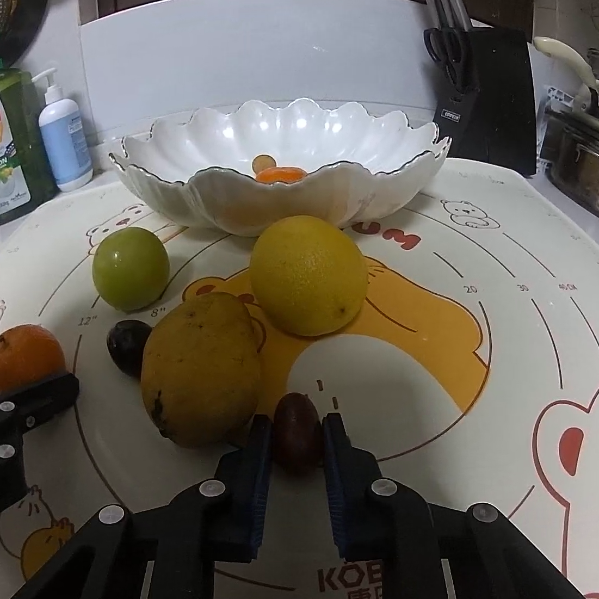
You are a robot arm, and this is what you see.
Input: If a sonar at the camera pinged, whose echo would come back last, the small dark reddish plum-like fruit located at [298, 432] or the green round apple?
A: the green round apple
B: the small dark reddish plum-like fruit
Output: A
Input: Which way would a fan aimed from the small dark reddish plum-like fruit located at [298, 432] at the green round apple push the air, right or left as seen by the camera?
A: left
B: right
Output: A
Input: After applying np.flipud to the image, which would appear lower, the small dark reddish plum-like fruit located at [298, 432] or the yellow lemon-like citrus?
A: the small dark reddish plum-like fruit
B: the yellow lemon-like citrus
Output: B
Input: Someone says the small dark reddish plum-like fruit located at [298, 432] is nearer to the camera than the green round apple. Are they right?
A: no
B: yes
Output: B
Input: Would the green round apple be on the right or left hand side of a person facing the camera head-on?
A: left
B: right
Output: B
Input: Treating the image as a 2D array with row 0 at the bottom, is the green round apple in a higher-numbered row than the small dark reddish plum-like fruit located at [298, 432]?
A: yes
B: no
Output: A
